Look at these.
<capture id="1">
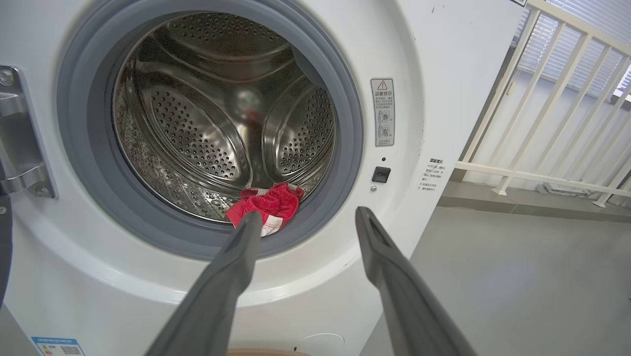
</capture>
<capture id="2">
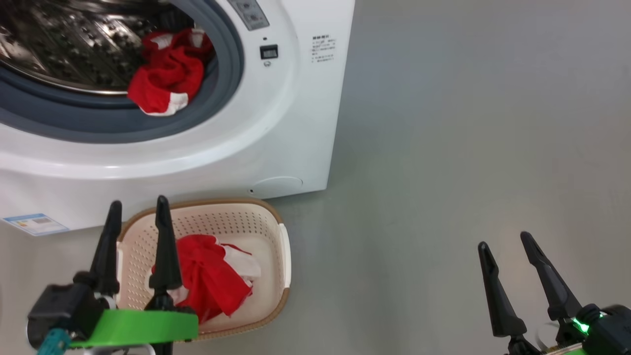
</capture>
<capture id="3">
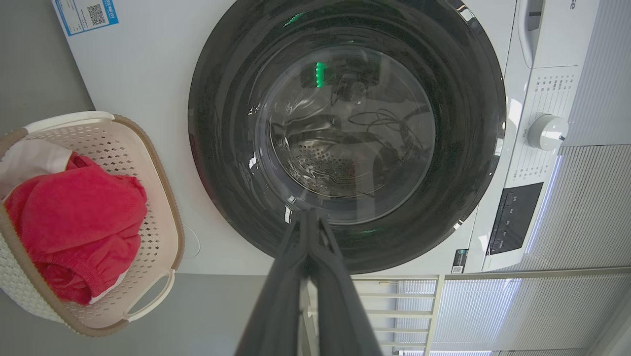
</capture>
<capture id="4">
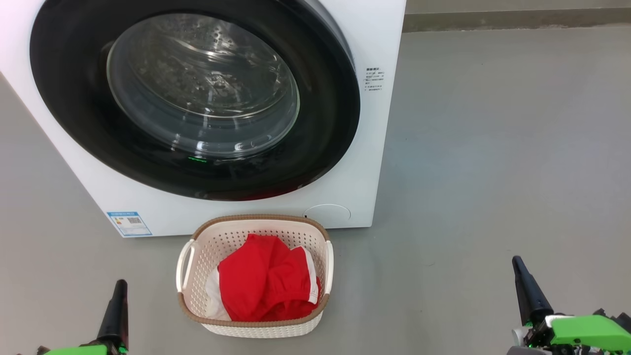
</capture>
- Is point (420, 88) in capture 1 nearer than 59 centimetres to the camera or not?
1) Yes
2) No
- 1) Yes
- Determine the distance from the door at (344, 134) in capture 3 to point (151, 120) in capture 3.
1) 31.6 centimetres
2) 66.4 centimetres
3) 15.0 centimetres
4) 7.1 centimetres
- 1) 31.6 centimetres
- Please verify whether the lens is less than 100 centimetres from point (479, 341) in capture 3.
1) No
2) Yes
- 1) No
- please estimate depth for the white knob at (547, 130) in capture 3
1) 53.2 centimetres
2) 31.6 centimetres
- 2) 31.6 centimetres
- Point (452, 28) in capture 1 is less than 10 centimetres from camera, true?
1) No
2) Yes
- 1) No
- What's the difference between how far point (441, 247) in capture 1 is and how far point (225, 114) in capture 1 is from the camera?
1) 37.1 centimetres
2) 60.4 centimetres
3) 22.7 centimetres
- 1) 37.1 centimetres
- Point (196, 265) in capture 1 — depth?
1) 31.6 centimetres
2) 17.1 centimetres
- 1) 31.6 centimetres
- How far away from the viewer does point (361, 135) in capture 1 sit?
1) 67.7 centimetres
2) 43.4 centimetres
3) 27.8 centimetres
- 3) 27.8 centimetres
